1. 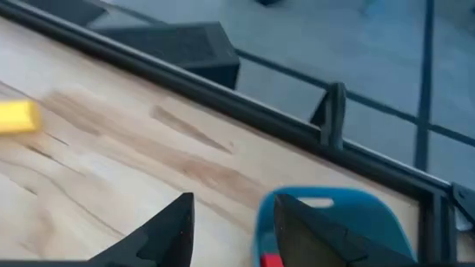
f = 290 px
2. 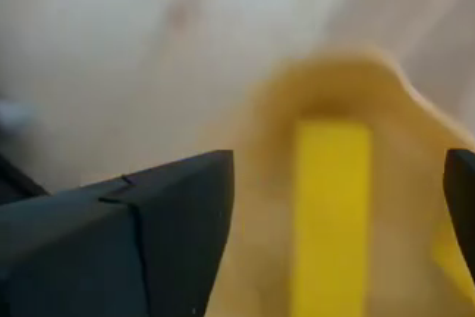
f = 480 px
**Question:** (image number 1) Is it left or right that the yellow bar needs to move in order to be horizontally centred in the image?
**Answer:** right

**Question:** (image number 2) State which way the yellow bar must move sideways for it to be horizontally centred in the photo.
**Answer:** left

